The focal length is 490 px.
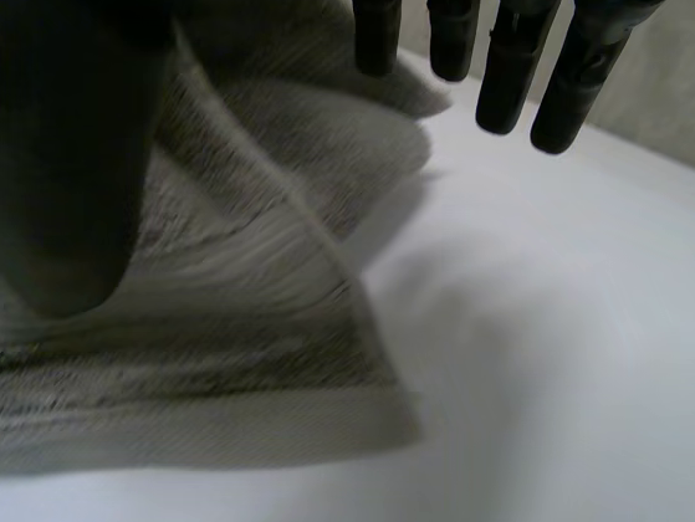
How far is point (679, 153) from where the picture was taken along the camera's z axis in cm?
52.8

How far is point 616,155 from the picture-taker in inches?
19.66

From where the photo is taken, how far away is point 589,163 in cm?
45.1

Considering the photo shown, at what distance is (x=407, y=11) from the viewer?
0.72 m

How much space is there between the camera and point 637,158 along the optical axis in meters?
0.51

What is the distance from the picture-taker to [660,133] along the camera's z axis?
0.54 meters

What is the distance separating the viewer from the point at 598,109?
574 millimetres

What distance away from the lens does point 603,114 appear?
573mm

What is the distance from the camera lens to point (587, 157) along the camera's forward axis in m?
0.47
